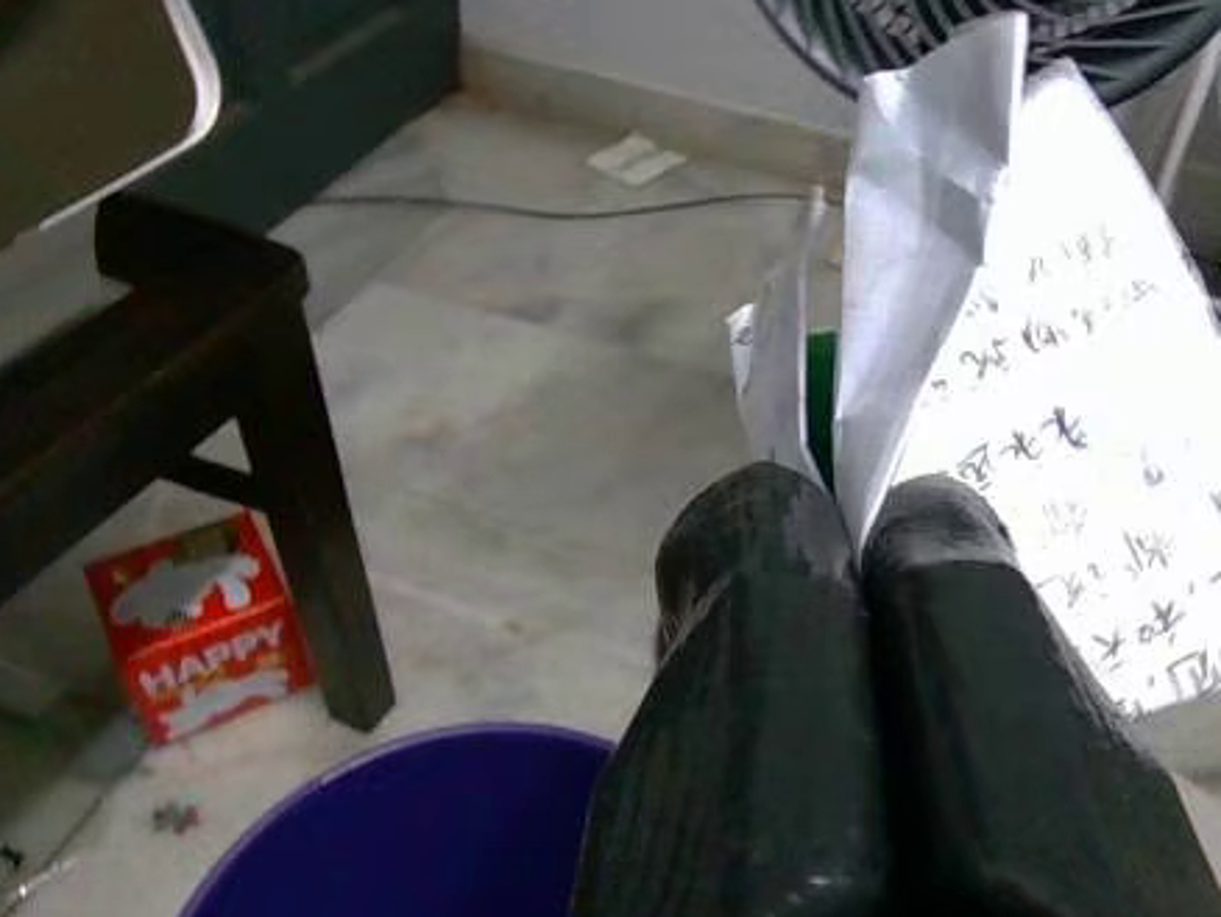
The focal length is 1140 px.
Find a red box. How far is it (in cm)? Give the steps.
Position in the image: (202, 622)
Edges: (170, 535), (231, 718)
Apparent size = √((231 − 170)² + (718 − 535)²) = 193 px
Actual size ≈ 14.8 cm
Distance from the camera = focal length × actual size ÷ apparent size = 1140 × 14.8 ÷ 193 = 87.4 cm
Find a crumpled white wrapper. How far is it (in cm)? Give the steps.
Position in the image: (1085, 399)
Edges: (855, 134), (1220, 686)
Apparent size = √((1220 − 855)² + (686 − 134)²) = 662 px
Actual size ≈ 6.7 cm
Distance from the camera = focal length × actual size ÷ apparent size = 1140 × 6.7 ÷ 662 = 11.5 cm
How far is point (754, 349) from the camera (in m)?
0.12
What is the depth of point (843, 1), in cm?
50.8
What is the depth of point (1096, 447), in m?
0.12
